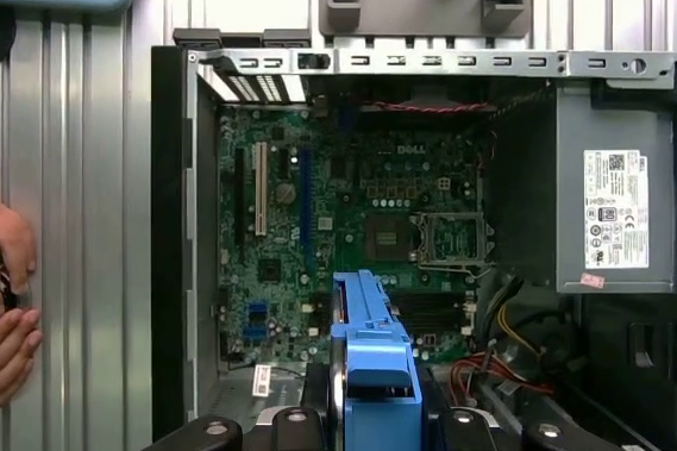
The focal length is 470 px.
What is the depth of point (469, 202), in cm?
44.6
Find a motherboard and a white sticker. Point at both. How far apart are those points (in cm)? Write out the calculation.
Motherboard: at (343, 189), depth ≈ 44.7 cm
White sticker: at (615, 173), depth ≈ 30.5 cm
Offset across the image ≈ 17.6 cm
Depth offset = 44.7 − 30.5 = 14.2 cm
Total distance = √(offset across the image² + depth offset²) = √(17.6² + 14.2²) = 22.6 cm
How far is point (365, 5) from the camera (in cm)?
45.2
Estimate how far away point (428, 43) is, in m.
0.458
